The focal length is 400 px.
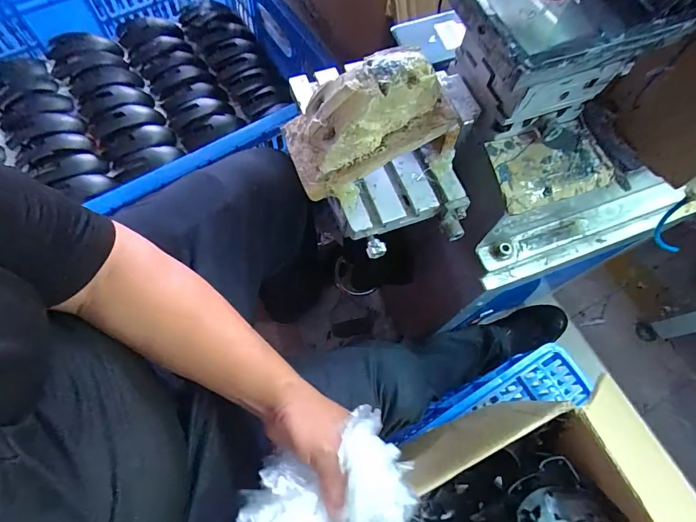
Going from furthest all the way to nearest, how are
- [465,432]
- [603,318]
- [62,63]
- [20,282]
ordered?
[603,318]
[62,63]
[465,432]
[20,282]

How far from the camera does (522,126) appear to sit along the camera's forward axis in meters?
0.387

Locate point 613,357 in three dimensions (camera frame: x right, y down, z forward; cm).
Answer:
(75.5, 27.3, 113.1)

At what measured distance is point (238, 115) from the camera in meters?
0.738

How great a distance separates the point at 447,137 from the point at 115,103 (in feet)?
1.955

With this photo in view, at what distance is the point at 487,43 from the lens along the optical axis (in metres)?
0.318

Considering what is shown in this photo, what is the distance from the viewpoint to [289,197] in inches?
23.56

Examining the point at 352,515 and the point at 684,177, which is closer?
the point at 352,515

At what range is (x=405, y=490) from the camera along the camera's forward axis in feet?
1.150

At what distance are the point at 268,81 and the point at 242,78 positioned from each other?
52mm

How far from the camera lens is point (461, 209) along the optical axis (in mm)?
382

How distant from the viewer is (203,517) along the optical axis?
1.464ft

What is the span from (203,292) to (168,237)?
13.9cm

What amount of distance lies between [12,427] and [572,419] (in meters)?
0.525

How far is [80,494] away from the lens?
257 mm

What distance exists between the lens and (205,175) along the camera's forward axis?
0.538 meters

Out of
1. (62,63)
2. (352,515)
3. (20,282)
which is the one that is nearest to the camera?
(20,282)

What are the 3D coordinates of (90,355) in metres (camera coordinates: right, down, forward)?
(-0.216, 0.080, 0.333)

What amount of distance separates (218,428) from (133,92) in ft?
1.933

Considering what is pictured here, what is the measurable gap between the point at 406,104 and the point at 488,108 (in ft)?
0.319

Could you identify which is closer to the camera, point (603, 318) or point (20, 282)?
point (20, 282)

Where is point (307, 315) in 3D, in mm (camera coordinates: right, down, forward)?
(-103, 140, 1016)
